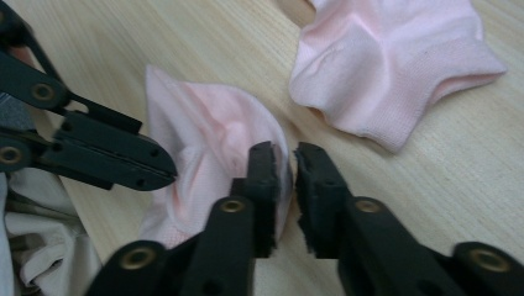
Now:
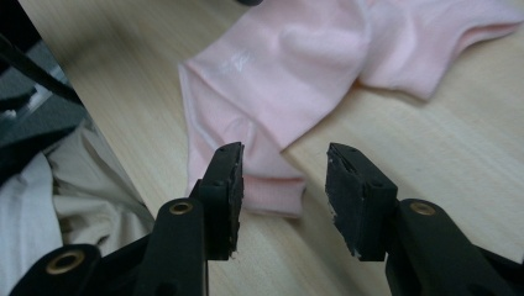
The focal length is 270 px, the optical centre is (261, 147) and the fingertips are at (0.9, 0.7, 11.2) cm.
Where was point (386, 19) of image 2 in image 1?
[360, 56]
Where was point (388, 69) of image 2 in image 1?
[357, 114]
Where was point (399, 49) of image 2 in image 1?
[371, 92]
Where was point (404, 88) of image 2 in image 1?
[373, 137]
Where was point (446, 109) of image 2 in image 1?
[416, 162]
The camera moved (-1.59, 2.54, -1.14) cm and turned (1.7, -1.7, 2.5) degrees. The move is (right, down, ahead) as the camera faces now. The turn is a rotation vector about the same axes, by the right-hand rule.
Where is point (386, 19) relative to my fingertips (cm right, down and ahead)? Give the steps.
Same point in image 1: (360, 56)
Lens distortion: small
With the camera's turn undone = (360, 56) rotated by (-1.7, 1.7, -2.5) degrees = (364, 59)
Disparity in y = 59 - 19 = 40 px
Pixels from centre = 59 - 147 = -88 px
Depth = (focal length × move down - pixels from centre × move ahead) / disparity = (270 × 2.54 - (-88) × (-1.14)) / 40 = (685.8 - 100.32) / 40 = 585.48 / 40 = 14.6 cm
Right of the camera ≈ 6.9 cm
Down from the camera ≈ -7.1 cm
Offset = (right, down, depth) - fingertips = (6.9, -7.1, 14.6) - (0.9, 0.7, 11.2) = (6.0, -7.8, 3.4) cm
Between the fingers? no
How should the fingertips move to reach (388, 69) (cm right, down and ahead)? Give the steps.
Same point in image 1: (357, 114)
Lens distortion: small
With the camera's turn undone = (357, 114) rotated by (-1.7, 1.7, -2.5) degrees = (364, 117)
Disparity in y = 117 - 69 = 48 px
Pixels from centre = 117 - 147 = -30 px
Depth = (focal length × move down - pixels from centre × move ahead) / disparity = (270 × 2.54 - (-30) × (-1.14)) / 48 = (685.8 - 34.2) / 48 = 651.6 / 48 = 13.6 cm
Right of the camera = (x - centre x) × depth / focal length = (388 - 261) × 13.6 / 270 = 6.4 cm
Down from the camera = (y - centre y) × depth / focal length = (69 - 147) × 13.6 / 270 = -3.9 cm
Offset = (right, down, depth) - fingertips = (6.4, -3.9, 13.6) - (0.9, 0.7, 11.2) = (5.5, -4.6, 2.4) cm
Between the fingers? no
